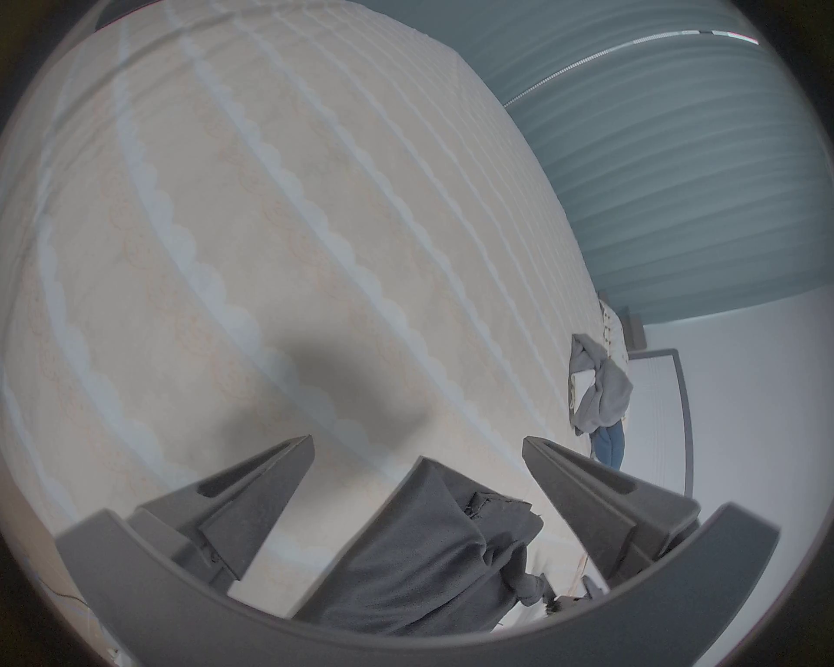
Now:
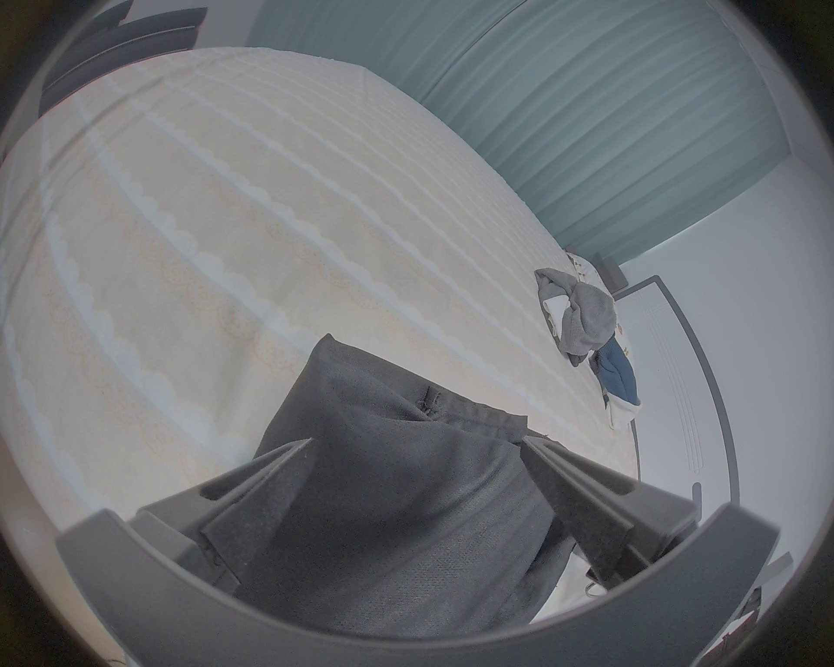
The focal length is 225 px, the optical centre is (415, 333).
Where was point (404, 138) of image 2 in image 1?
[491, 161]
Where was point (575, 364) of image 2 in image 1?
[578, 434]
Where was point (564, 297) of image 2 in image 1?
[592, 372]
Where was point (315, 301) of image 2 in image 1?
[396, 413]
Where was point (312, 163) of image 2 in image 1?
[405, 197]
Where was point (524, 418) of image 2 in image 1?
[529, 505]
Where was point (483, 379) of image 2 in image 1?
[507, 467]
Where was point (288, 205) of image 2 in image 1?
[375, 272]
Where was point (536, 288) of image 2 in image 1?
[569, 355]
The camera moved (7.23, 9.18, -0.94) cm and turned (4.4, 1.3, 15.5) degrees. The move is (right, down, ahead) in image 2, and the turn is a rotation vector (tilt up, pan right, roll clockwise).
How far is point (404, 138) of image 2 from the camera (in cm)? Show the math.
In image 1: (491, 161)
Lens distortion: too large to triangulate
Depth by eye ≈ 39.2 cm
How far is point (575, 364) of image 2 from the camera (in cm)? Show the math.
In image 1: (578, 434)
Lens distortion: too large to triangulate
Depth by eye ≈ 43.0 cm
